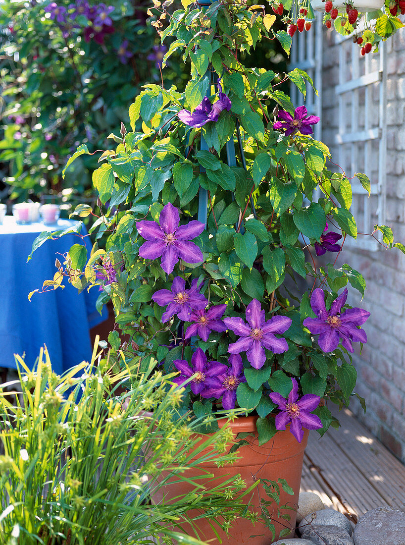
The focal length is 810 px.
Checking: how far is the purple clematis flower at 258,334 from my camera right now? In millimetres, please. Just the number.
1568
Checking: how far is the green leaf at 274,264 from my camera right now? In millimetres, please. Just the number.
1583
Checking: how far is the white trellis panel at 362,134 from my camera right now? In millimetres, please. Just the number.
2542
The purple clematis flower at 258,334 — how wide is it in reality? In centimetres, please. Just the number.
12.3
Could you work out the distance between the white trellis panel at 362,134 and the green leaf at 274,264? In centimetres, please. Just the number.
110.8
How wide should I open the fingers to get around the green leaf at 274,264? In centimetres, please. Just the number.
4.3
